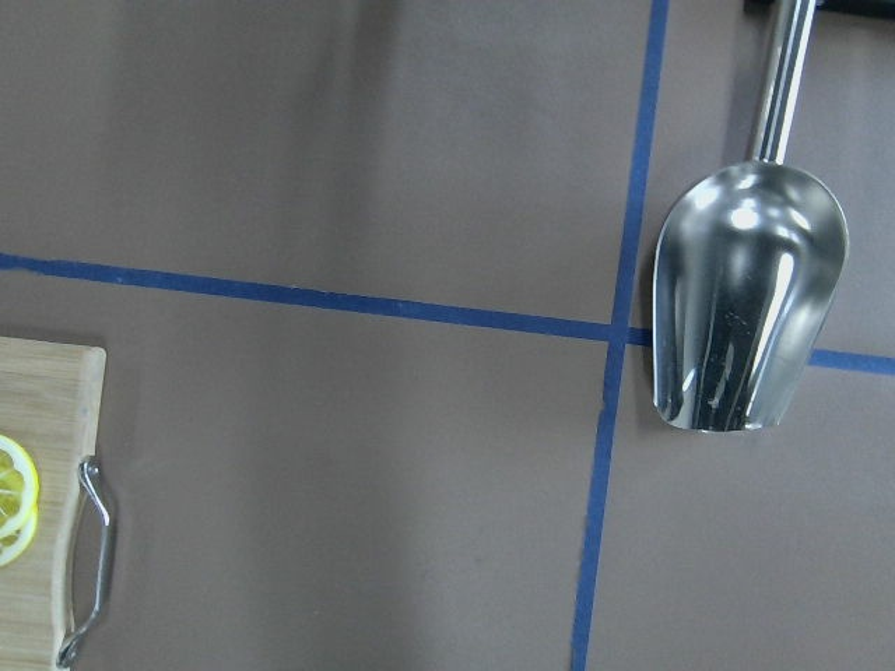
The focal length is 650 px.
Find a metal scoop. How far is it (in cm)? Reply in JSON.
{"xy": [753, 241], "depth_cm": 33.2}
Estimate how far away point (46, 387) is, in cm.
35.5
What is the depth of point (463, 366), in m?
0.37
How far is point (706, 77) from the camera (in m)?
0.37
